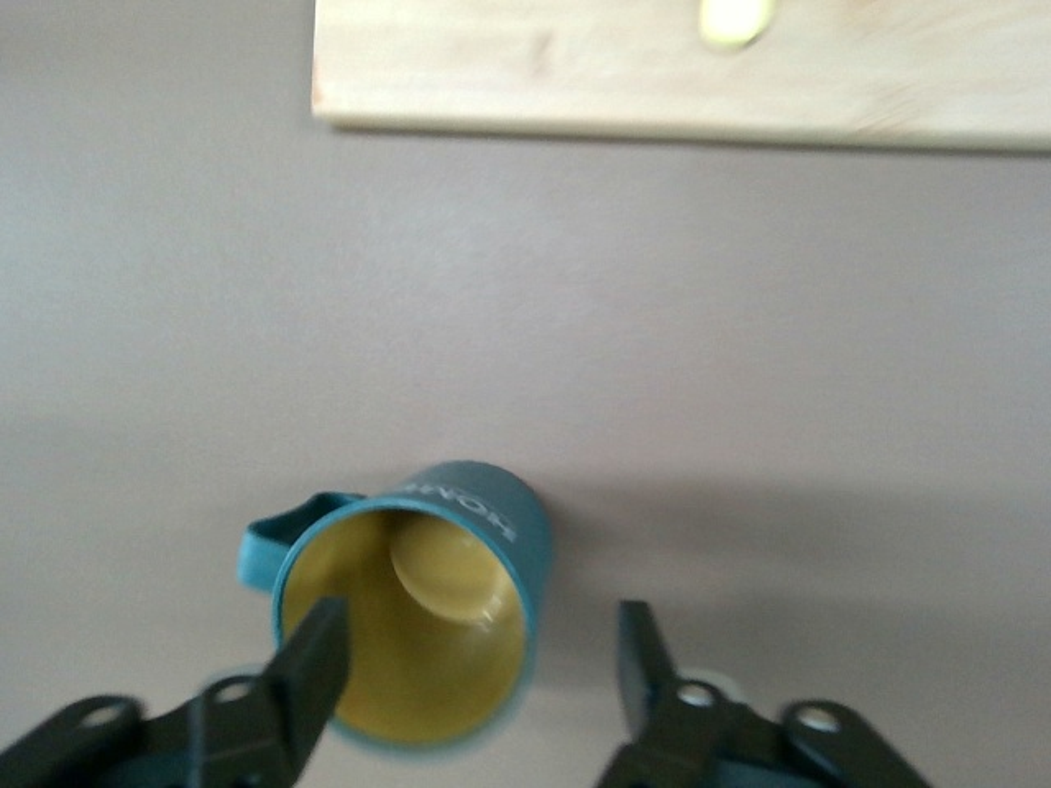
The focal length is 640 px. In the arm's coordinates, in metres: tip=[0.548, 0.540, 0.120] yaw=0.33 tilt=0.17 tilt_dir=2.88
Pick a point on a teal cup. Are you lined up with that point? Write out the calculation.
Teal cup: at (478, 517)
Going straight down, the gripper lands at: (521, 561)
Offset right in the image ≈ -0.010 m
Offset up in the image ≈ 0.020 m
Image right, in the arm's axes = (cos(yaw), sin(yaw)) = (cos(0.33), sin(0.33)) = (0.946, 0.324)
Image up, in the arm's axes = (-sin(yaw), cos(yaw)) = (-0.324, 0.946)
Move = offset right × image right + offset up × image up = -0.010 × (0.946, 0.324) + 0.020 × (-0.324, 0.946) = (-0.016, 0.016) m
New position = tip + move = (0.548, 0.540) + (-0.016, 0.016) = (0.532, 0.556) m
Distance to move = √((-0.016)² + 0.016²) = 0.023 m
Lined up (within 0.02 m)? 0.023 ≥ 0.02, so no
